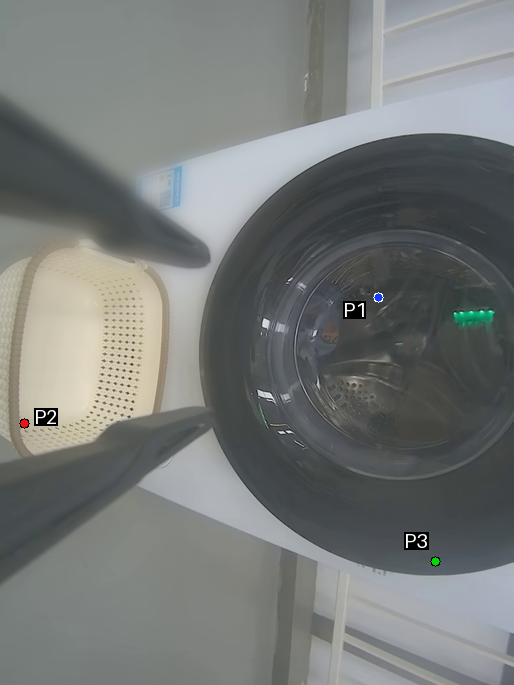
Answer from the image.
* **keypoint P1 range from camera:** 439 millimetres
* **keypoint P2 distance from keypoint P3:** 546 millimetres
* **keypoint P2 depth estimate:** 489 millimetres
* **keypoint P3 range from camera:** 339 millimetres
